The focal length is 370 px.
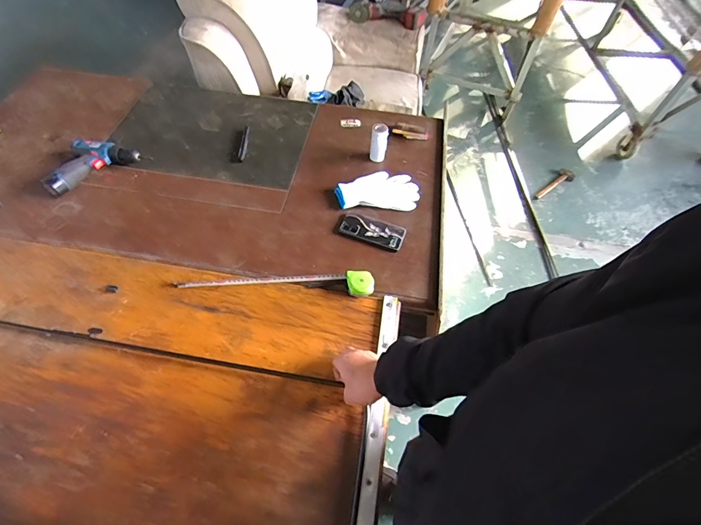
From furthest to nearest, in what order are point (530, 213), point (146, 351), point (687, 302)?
point (530, 213), point (146, 351), point (687, 302)

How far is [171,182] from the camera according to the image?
3.284ft

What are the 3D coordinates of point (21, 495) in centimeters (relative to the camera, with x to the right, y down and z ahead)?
(-53.7, 38.0, 60.8)

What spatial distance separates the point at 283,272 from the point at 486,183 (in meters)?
1.655

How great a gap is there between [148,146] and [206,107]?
25.6cm

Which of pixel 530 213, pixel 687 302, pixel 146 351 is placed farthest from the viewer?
pixel 530 213

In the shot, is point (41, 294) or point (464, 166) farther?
point (464, 166)

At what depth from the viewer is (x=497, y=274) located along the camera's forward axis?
178.9 centimetres

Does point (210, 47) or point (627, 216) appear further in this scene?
point (627, 216)

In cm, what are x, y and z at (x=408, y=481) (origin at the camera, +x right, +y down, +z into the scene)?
(6.7, 25.5, 43.3)

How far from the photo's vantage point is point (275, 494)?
2.047 ft

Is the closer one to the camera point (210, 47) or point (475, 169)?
point (210, 47)

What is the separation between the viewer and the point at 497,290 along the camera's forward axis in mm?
1737

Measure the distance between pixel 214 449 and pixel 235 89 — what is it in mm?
1237

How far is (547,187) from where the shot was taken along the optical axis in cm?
207.5

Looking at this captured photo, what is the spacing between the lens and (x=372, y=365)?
0.637 m

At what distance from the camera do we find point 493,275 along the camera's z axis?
5.848 feet

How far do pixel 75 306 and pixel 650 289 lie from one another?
95.8cm

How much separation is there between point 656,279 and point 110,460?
0.800 m

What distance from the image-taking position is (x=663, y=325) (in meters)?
0.218

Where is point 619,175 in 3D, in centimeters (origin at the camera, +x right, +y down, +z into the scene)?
(159.0, -51.4, 219.9)

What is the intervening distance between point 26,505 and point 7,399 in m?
0.196

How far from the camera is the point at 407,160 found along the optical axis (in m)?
1.071
